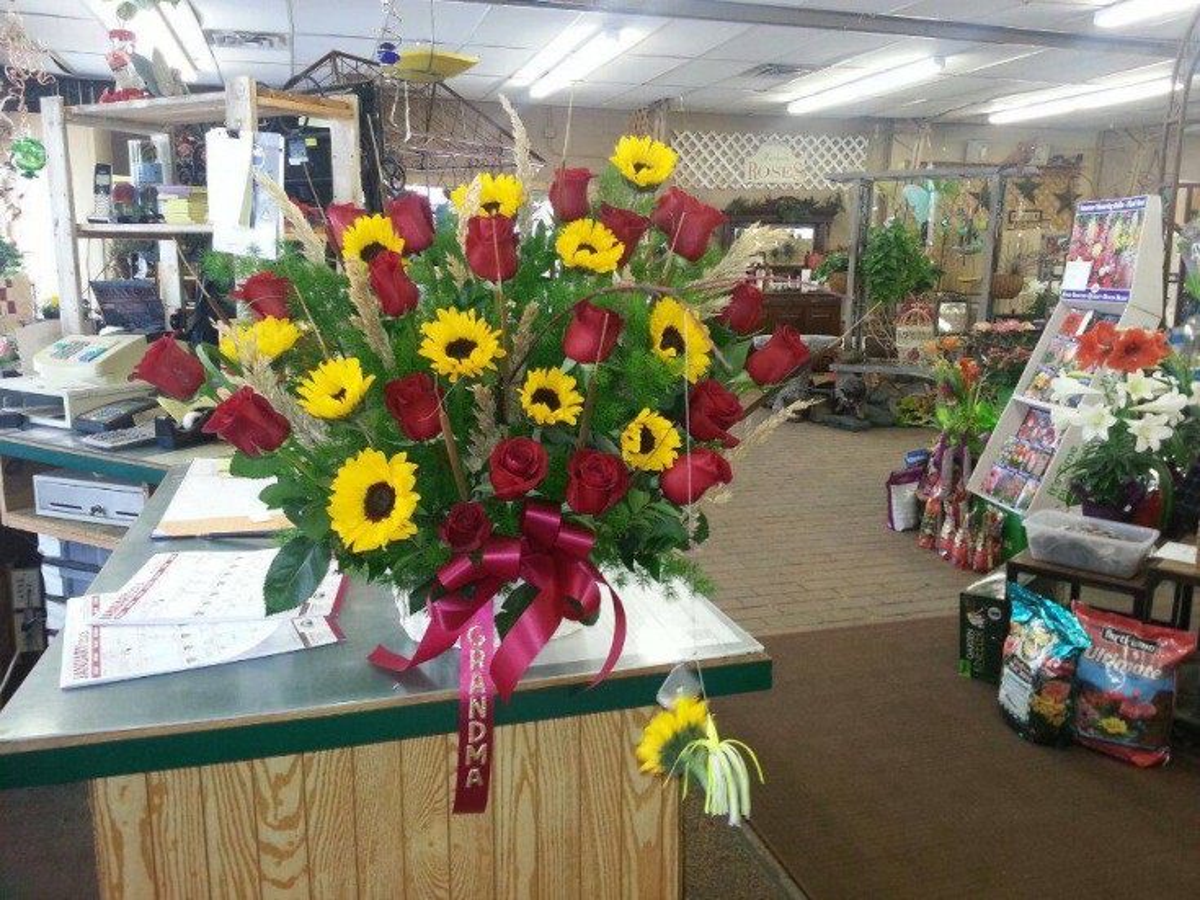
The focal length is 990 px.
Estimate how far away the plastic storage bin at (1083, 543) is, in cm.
292.0
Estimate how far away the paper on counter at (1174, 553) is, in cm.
287.3
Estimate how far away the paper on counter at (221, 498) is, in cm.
205.7
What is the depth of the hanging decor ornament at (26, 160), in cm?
482.8
